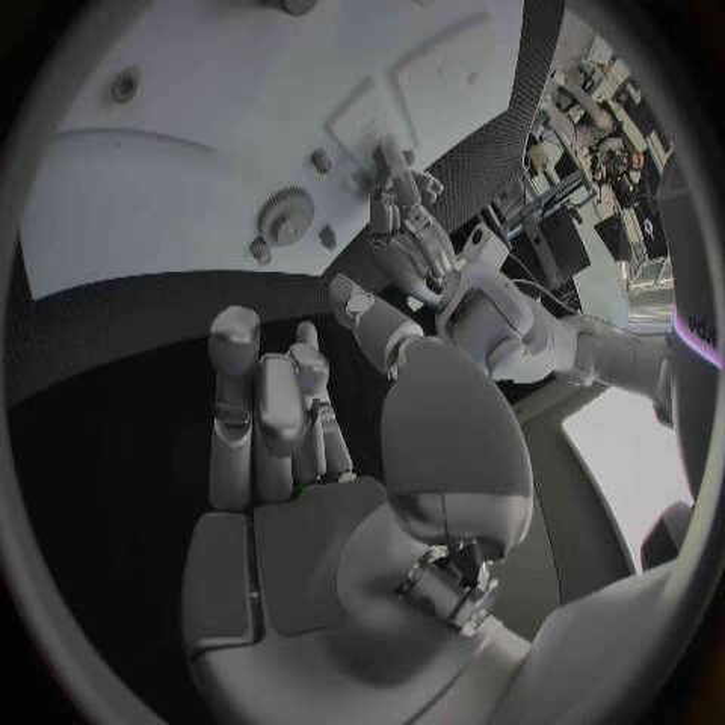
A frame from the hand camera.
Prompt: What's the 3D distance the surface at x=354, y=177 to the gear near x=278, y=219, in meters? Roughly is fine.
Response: 0.10 meters.

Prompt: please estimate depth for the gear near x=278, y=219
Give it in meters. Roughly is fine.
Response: 0.17 meters.

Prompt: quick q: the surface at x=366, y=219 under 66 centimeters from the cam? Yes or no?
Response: Yes.

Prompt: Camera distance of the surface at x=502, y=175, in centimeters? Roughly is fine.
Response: 34 centimeters.

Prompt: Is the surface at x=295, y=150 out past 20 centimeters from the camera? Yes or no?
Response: No.

